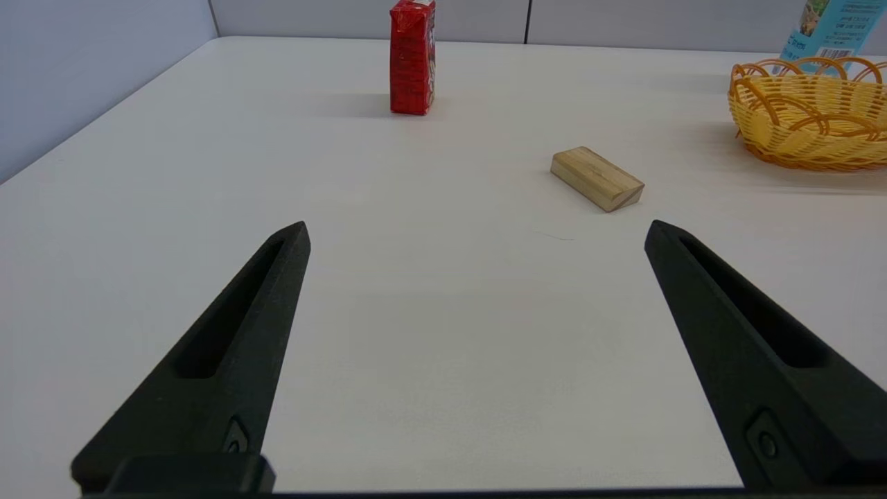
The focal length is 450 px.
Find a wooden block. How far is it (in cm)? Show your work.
Location: (590, 174)
Edges: (555, 154), (634, 202)
Apparent size = √((634 − 555)² + (202 − 154)²) = 92 px
True size ≈ 6.6 cm
Depth = focal length × true size ÷ apparent size = 450 × 6.6 ÷ 92 = 32.3 cm
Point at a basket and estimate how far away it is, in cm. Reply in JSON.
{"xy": [820, 120], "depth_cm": 33.2}
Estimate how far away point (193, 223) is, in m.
0.280
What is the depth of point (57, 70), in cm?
35.5
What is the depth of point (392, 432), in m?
0.180
